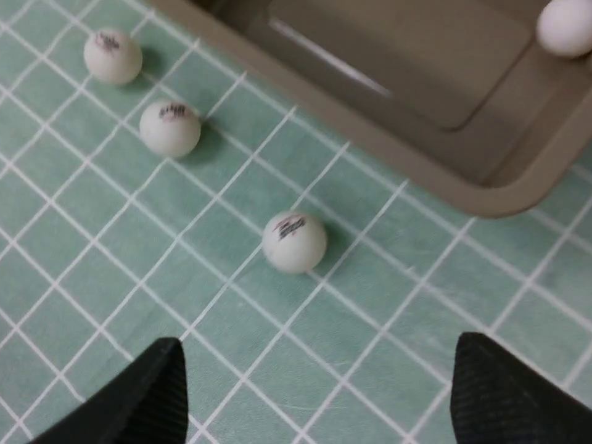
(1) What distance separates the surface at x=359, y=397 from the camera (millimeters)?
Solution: 330 mm
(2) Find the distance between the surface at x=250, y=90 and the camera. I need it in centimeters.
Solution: 40.7 cm
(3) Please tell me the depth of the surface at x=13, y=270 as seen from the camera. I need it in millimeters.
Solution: 397 mm
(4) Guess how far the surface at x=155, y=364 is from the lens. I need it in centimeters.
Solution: 10.1 cm
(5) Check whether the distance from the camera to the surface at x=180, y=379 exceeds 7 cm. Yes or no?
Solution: yes
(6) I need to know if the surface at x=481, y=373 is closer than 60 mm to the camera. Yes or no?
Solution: no
